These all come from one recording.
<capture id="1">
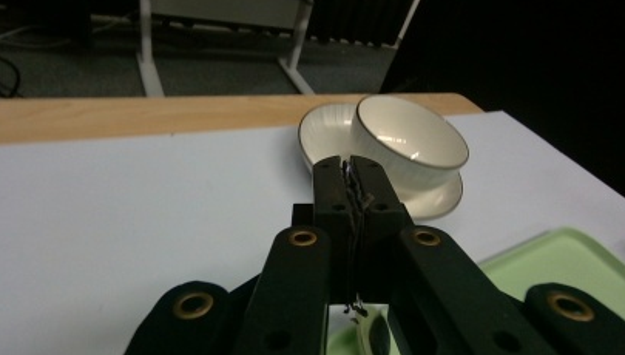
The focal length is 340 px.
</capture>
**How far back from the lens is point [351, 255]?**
About 3.3 inches

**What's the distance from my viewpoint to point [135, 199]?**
About 10.3 inches

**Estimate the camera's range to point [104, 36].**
About 66.6 inches

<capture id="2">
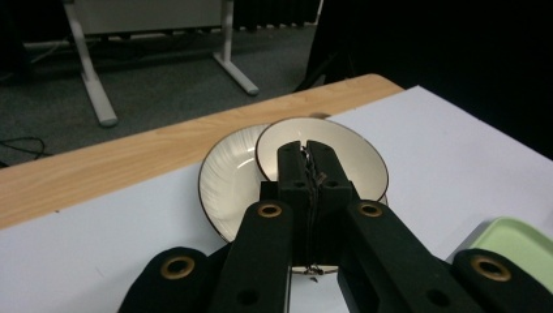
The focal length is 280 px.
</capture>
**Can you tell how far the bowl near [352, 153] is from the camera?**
About 10.8 inches

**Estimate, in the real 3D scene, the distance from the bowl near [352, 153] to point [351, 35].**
About 47.1 inches

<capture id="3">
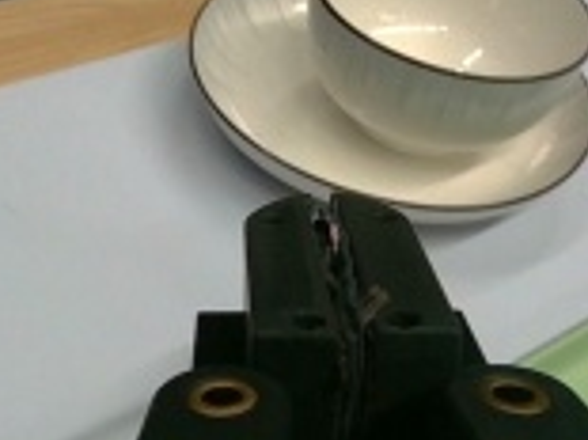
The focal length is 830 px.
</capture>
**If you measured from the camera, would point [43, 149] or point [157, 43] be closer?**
Point [43, 149]

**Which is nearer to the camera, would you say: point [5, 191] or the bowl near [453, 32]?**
Point [5, 191]

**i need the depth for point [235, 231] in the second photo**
About 9.5 inches

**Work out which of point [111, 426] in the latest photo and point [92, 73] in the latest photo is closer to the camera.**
Point [111, 426] in the latest photo

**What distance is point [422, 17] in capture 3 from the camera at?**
About 15.1 inches

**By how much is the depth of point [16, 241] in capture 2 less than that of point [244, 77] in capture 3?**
6.3 inches

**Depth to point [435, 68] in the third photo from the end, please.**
About 53.6 inches

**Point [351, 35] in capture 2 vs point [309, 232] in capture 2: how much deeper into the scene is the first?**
About 47.9 inches

